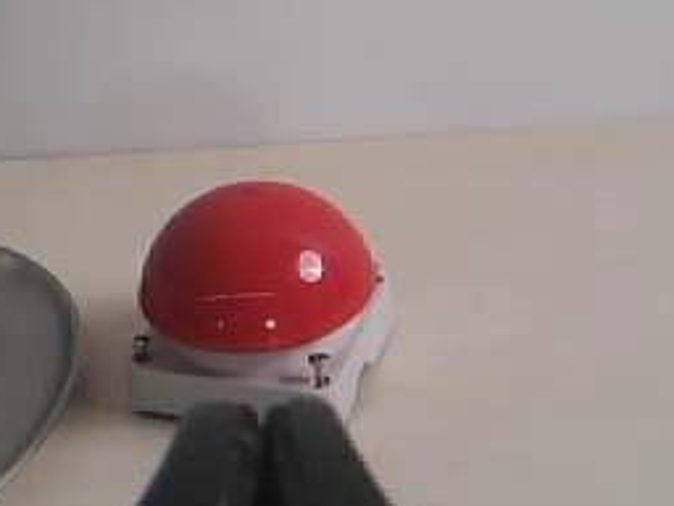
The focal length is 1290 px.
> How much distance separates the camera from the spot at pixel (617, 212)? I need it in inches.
24.1 inches
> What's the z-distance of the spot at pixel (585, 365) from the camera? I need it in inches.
19.9 inches
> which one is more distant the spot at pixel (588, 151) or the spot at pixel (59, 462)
the spot at pixel (588, 151)
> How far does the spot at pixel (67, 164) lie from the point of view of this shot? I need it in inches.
28.4 inches
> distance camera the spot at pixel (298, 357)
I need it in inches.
18.3 inches
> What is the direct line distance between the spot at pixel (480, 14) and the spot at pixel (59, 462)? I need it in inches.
12.8 inches
